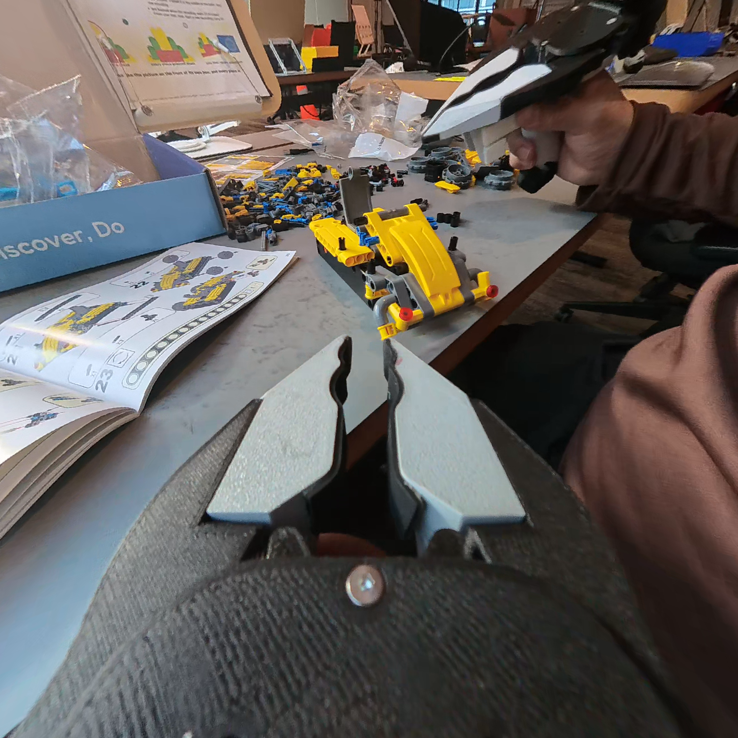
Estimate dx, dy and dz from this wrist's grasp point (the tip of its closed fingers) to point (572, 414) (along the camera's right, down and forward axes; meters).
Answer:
(0.181, 0.056, 0.123)

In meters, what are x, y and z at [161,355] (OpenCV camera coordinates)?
(-0.115, -0.008, 0.172)

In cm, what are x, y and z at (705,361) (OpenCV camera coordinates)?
(16.8, -0.4, 15.4)

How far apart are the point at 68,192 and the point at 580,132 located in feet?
1.582

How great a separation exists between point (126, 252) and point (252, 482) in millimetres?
308

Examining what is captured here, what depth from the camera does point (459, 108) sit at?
0.858 feet

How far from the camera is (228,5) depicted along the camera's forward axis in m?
0.516

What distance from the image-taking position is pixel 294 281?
0.254 metres

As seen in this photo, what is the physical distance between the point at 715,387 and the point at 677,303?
1223 mm

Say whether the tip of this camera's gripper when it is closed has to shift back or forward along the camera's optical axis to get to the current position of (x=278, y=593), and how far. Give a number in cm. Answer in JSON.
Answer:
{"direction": "back", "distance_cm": 10.3}

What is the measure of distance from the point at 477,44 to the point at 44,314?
15.669ft

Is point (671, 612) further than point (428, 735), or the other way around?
point (671, 612)

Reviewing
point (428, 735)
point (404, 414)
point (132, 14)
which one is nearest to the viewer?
point (428, 735)

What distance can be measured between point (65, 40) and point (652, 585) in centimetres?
71.9

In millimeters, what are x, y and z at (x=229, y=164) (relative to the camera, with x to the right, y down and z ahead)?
(-237, -347, 525)

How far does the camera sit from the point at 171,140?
2.097ft

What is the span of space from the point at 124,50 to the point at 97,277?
0.418m

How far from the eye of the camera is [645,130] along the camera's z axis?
0.272m

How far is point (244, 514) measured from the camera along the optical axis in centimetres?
6.4

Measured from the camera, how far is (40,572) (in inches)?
4.42

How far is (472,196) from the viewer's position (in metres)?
0.390

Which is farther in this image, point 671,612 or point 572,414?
point 572,414

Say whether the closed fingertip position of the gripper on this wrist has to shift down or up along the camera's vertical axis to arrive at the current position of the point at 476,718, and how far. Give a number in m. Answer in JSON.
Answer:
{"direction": "down", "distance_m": 0.058}

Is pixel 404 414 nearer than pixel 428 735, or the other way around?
pixel 428 735

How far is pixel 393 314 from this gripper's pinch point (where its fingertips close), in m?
0.036

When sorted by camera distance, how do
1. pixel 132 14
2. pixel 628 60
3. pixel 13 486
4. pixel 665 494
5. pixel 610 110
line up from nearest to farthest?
pixel 13 486
pixel 665 494
pixel 610 110
pixel 132 14
pixel 628 60

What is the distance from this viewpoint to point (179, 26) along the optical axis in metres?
0.472
